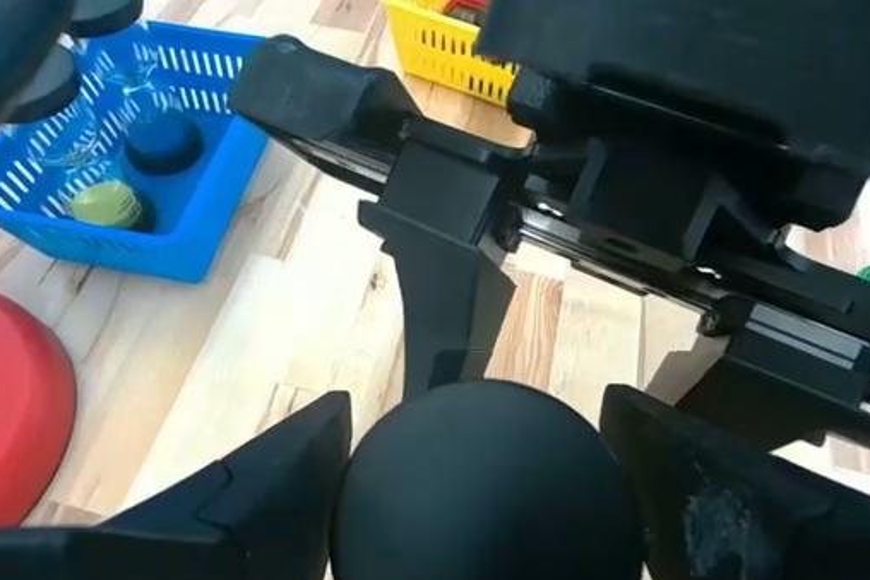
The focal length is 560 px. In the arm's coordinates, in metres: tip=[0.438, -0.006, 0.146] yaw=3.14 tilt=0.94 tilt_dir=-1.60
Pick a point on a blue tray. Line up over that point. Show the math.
Blue tray: at (5, 187)
Where the gripper would land: (445, 557)
Offset right in the image ≈ -0.216 m
Offset up in the image ≈ 0.157 m
Image right, in the arm's axes = (cos(yaw), sin(yaw)) = (cos(3.14), sin(3.14)) = (-1.000, 0.002)
Image up, in the arm's axes = (-sin(yaw), cos(yaw)) = (-0.002, -1.000)
Move = offset right * image right + offset up * image up = -0.216 * (-1.000, 0.002) + 0.157 * (-0.002, -1.000) = (0.216, -0.157) m
New position = tip + move = (0.438, -0.006) + (0.216, -0.157) = (0.654, -0.163) m
Distance to move = sqrt(0.216^2 + (-0.157)^2) = 0.267 m
Lined up before moving (within 0.02 m)? 0.267 >= 0.02, so no
